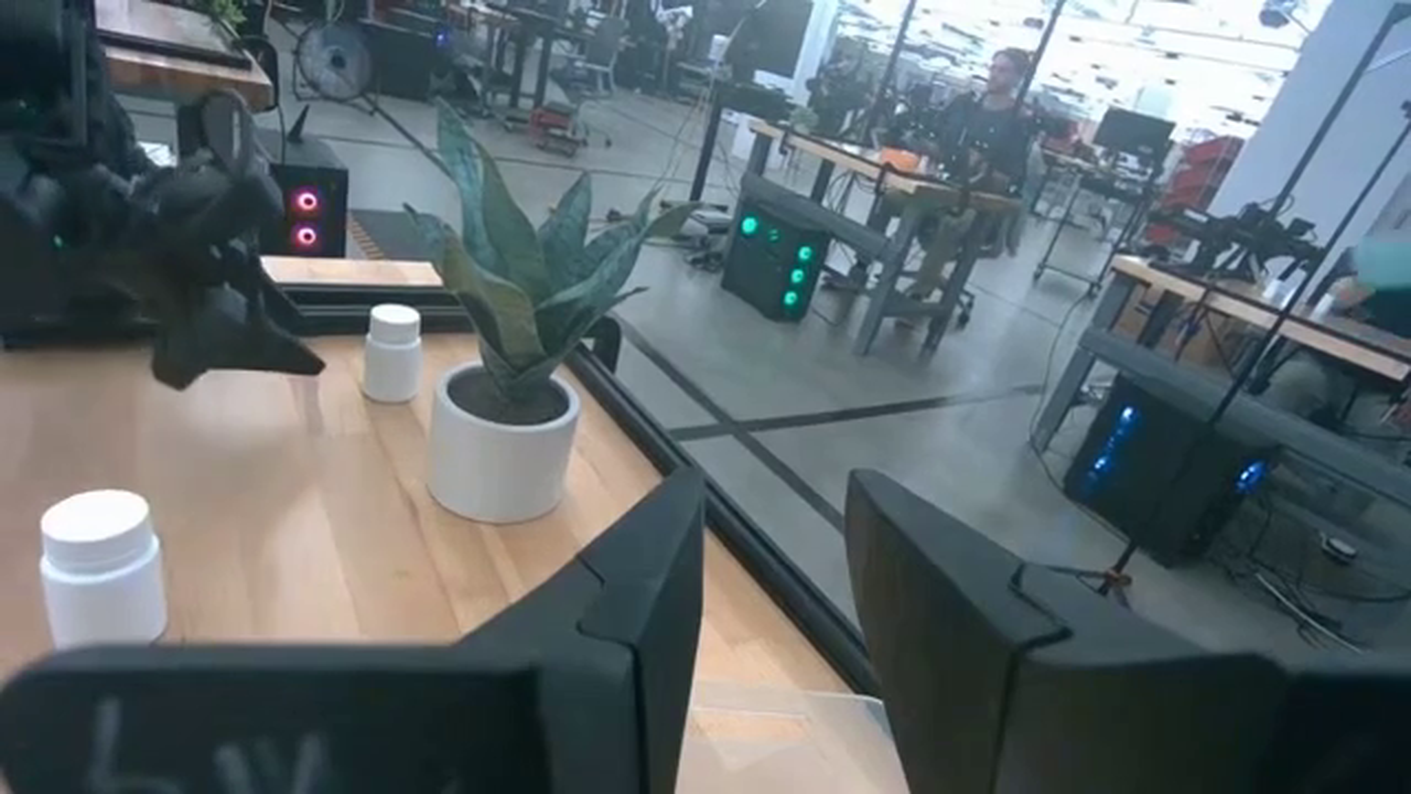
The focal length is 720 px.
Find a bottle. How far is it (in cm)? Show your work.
Location: (393, 329)
Opposite edges: (391, 305), (391, 402)
Span in pixels = 402 - 305 = 97 px
Real span ≈ 7.7 cm
Depth = focal length * real span / span in pixels = 720 * 7.7 / 97 = 57.2 cm
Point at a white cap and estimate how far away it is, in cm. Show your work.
Location: (95, 528)
Opposite edges: (97, 490), (97, 572)
Span in pixels = 572 - 490 = 82 px
Real span ≈ 3.6 cm
Depth = focal length * real span / span in pixels = 720 * 3.6 / 82 = 31.6 cm
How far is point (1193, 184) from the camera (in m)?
3.61
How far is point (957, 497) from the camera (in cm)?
258.7
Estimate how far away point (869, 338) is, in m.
3.70
